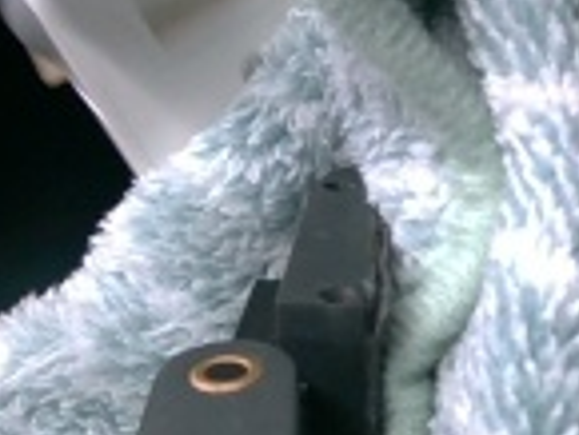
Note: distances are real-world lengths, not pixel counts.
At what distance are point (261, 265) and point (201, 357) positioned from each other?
1.15 inches

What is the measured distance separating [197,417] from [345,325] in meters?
0.014

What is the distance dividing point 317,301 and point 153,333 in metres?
0.038

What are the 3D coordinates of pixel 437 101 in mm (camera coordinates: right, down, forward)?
(14, -11, 82)

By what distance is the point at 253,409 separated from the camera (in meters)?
0.068

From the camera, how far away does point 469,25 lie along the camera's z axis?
0.079m

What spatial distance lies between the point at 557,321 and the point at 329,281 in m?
0.020

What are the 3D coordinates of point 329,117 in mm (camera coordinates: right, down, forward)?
(5, -12, 103)

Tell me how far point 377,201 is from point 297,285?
17 mm

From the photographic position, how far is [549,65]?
74mm

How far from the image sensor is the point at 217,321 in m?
0.105

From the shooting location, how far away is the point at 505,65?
0.077 meters

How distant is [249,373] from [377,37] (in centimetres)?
3.3

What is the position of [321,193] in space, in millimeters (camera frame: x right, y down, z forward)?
(4, -3, 95)

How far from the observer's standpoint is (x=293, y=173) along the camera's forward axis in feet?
0.340

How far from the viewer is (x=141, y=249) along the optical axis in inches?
4.36

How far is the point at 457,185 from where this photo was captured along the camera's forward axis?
3.26 inches

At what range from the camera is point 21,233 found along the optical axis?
1.200 meters
